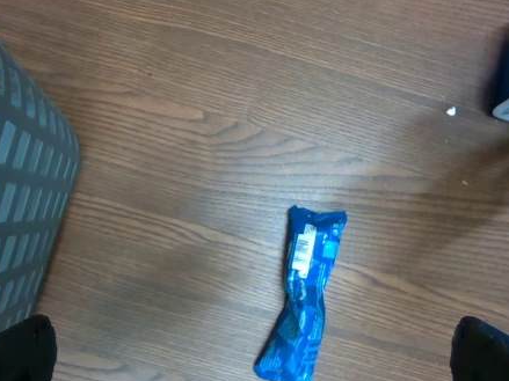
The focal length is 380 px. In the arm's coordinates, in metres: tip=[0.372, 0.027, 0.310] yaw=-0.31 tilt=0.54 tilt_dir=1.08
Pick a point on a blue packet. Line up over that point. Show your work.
Blue packet: at (286, 360)
Where the gripper would land: (217, 256)
Offset right in the image ≈ 0.071 m
Offset up in the image ≈ -0.104 m
Image right, in the arm's axes = (cos(yaw), sin(yaw)) = (cos(-0.31), sin(-0.31)) = (0.952, -0.305)
Image up, in the arm's axes = (-sin(yaw), cos(yaw)) = (0.305, 0.952)
Move = offset right × image right + offset up × image up = 0.071 × (0.952, -0.305) + (-0.104) × (0.305, 0.952) = (0.036, -0.121) m
Goal = tip + move = (0.372, 0.027) + (0.036, -0.121) = (0.408, -0.094) m
Distance to move = √(0.036² + (-0.121)²) = 0.126 m
Lined up before the move (within 0.02 m)? 0.126 ≥ 0.02, so no
